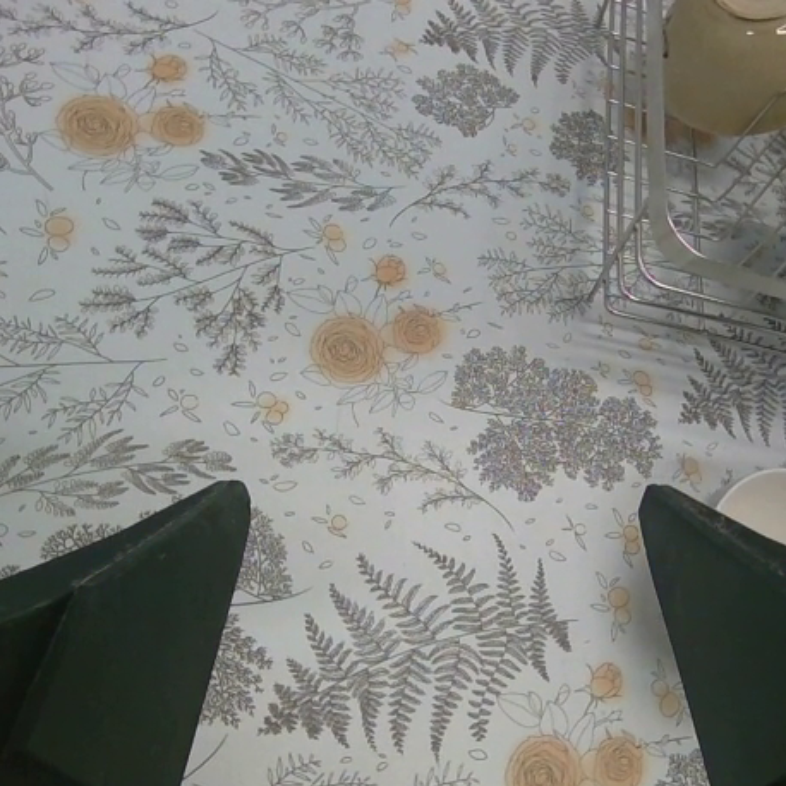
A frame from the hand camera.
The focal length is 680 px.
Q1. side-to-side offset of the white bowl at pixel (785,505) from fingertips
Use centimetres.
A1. right 18.1

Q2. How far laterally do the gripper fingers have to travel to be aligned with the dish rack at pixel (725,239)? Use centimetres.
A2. right 19.2

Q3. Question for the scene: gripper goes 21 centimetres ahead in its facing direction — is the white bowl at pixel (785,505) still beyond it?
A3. no

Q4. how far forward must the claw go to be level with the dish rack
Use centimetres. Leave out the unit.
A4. 31.5

